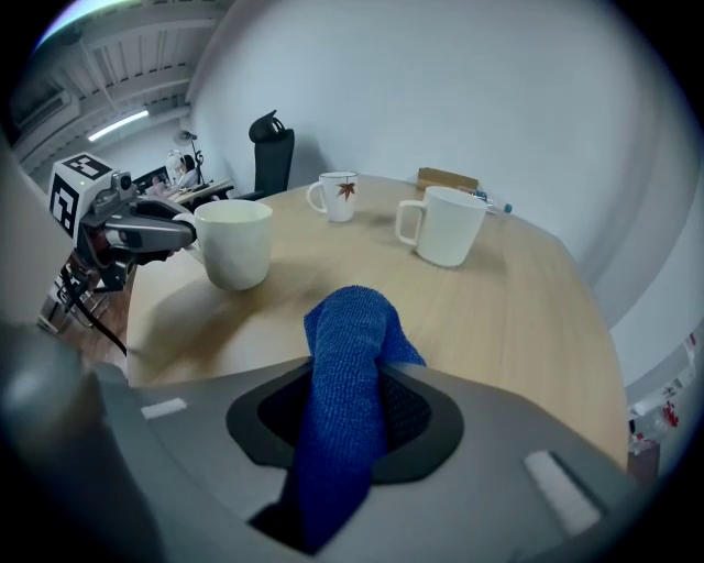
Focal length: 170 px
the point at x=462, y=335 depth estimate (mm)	144
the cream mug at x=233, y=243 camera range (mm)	145
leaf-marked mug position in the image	x=339, y=195
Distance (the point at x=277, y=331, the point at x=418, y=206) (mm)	222
